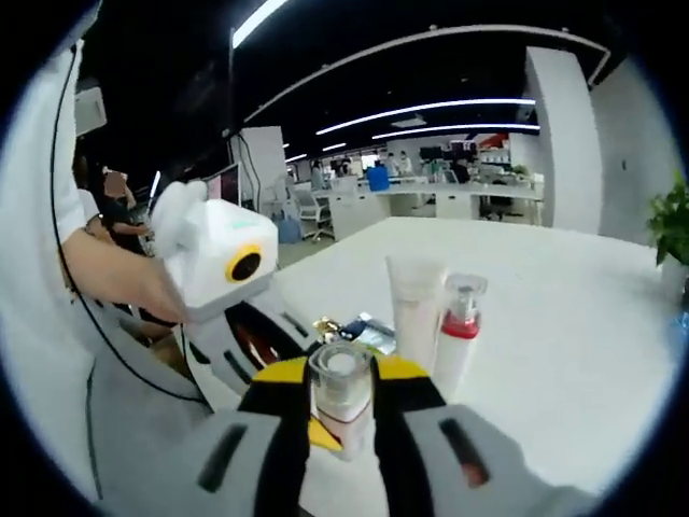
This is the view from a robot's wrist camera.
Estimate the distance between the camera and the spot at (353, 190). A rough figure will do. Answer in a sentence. The distance between the lens and the spot at (353, 190) is 11 ft.
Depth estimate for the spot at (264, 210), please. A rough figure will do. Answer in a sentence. The estimated depth of the spot at (264, 210) from the camera is 14 ft.
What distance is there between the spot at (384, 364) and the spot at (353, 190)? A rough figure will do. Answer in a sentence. The spot at (384, 364) and the spot at (353, 190) are 11 ft apart.
